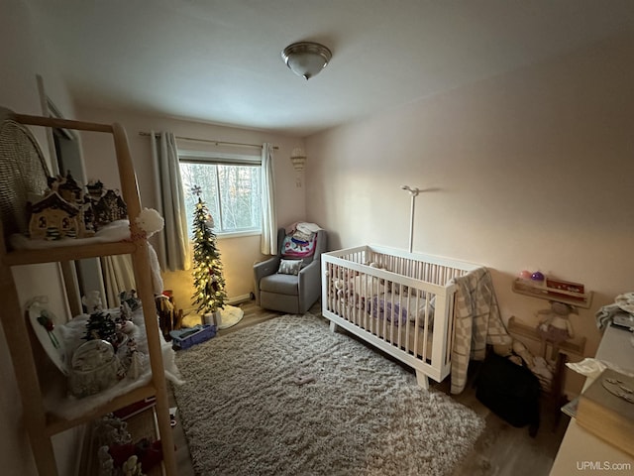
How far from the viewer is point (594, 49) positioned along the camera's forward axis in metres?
1.54

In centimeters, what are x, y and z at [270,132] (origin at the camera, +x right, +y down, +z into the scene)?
(-65, -148, 357)

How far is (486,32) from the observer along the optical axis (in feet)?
4.60

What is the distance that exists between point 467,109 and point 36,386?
2.89 m

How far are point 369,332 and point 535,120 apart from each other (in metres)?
2.08

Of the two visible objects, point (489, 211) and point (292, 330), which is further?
point (292, 330)

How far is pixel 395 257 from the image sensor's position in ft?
9.43

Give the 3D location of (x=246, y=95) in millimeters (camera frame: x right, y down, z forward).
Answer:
(-624, -1253, 2240)

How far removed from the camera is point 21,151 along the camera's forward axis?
0.79 metres

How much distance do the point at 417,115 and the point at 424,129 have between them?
165 millimetres

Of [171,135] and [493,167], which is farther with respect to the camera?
[171,135]

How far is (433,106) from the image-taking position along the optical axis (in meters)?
2.35

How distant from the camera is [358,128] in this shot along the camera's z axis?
310 cm

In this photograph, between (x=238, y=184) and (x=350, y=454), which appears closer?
(x=350, y=454)

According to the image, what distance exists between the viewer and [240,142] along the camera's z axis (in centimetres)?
337

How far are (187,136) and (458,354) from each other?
347 centimetres

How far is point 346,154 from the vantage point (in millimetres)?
3297

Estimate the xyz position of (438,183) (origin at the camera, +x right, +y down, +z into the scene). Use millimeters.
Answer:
(1144, -509, 2396)

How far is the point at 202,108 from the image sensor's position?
101 inches

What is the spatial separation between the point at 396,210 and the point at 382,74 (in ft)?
4.39

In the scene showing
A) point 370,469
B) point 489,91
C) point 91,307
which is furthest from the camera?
point 489,91

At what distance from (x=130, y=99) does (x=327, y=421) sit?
3.09 m

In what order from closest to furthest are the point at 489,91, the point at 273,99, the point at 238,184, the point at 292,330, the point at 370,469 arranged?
the point at 370,469 < the point at 489,91 < the point at 273,99 < the point at 292,330 < the point at 238,184
